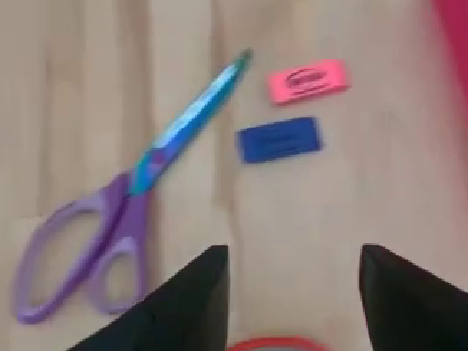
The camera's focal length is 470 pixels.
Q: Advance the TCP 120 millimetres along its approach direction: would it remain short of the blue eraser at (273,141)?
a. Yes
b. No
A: a. Yes
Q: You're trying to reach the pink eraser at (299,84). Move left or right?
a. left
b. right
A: b. right
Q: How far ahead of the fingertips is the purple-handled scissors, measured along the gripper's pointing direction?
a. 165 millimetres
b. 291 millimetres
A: a. 165 millimetres
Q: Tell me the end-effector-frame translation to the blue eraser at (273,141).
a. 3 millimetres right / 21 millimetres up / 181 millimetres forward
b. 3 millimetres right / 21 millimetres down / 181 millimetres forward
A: b. 3 millimetres right / 21 millimetres down / 181 millimetres forward
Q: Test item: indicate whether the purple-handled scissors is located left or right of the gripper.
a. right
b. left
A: b. left
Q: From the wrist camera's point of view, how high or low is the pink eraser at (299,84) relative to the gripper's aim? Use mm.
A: 11 millimetres up
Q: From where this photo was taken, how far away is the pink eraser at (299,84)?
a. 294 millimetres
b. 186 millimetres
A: a. 294 millimetres
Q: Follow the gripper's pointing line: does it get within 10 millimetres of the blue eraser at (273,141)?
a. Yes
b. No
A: b. No
